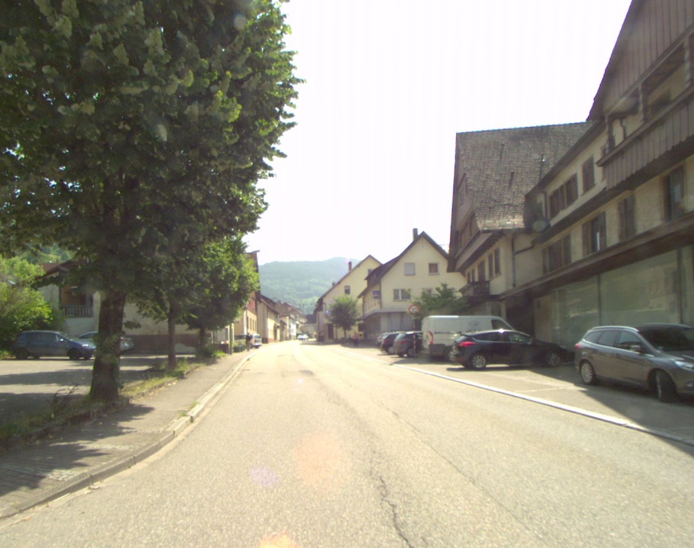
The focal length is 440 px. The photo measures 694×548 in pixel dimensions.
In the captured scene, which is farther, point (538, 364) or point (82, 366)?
point (82, 366)

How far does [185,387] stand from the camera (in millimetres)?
12922

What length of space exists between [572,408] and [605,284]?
335 inches

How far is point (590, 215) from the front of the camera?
19.7m

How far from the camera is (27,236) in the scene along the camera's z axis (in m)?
7.26

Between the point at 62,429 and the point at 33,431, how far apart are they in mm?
385

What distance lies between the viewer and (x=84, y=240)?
7.18 metres

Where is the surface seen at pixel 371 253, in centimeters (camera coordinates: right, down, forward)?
(352, -282, 6976)

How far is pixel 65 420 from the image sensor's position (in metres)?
6.70

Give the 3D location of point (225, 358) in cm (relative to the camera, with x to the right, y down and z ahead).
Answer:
(-749, 521, 2639)

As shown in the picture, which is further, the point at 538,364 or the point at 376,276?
the point at 376,276

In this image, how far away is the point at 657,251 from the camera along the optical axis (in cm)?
1186

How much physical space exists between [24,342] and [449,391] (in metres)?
20.6

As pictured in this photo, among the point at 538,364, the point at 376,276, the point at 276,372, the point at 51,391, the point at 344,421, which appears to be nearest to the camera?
the point at 344,421

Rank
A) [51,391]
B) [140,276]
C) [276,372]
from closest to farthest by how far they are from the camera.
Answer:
[140,276] < [51,391] < [276,372]

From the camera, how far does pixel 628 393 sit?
10.5 m

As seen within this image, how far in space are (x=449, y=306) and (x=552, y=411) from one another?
1473 centimetres

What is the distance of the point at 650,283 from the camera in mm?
15143

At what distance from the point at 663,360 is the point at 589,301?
448 inches

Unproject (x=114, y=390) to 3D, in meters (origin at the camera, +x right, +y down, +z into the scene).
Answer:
(-4.45, 2.21, 7.97)

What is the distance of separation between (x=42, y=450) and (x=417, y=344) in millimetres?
21591

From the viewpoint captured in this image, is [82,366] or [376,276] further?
[376,276]

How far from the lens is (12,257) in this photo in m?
9.25
